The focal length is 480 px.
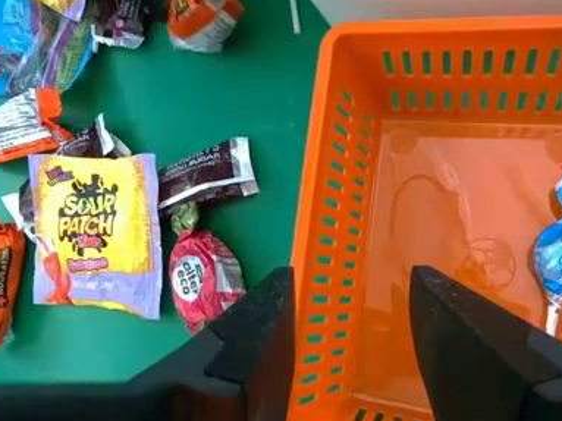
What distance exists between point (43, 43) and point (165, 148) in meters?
0.105

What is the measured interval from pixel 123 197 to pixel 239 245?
6.1 centimetres

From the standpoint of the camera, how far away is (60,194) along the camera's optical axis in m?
0.253

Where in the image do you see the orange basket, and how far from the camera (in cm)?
[323, 216], 17.1 cm

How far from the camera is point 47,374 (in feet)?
0.839

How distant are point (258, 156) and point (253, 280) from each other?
0.060 meters

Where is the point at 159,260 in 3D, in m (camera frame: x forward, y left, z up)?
(0.231, 0.058, -0.024)

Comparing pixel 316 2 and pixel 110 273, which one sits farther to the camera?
pixel 110 273

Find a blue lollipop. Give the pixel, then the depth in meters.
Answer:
[561,251], 0.164 meters

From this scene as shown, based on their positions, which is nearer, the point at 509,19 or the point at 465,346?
the point at 465,346

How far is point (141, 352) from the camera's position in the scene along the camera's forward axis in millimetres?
239

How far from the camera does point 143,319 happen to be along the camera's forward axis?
242 mm

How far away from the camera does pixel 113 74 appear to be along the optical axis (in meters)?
0.275

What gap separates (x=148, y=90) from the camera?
26.5 centimetres

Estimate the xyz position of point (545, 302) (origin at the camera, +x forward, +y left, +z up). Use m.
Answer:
(0.176, -0.101, -0.035)

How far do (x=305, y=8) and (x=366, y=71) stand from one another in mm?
79

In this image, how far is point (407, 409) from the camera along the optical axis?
0.187 metres

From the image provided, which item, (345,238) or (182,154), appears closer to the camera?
(345,238)

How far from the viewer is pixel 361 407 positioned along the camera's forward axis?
0.619 feet
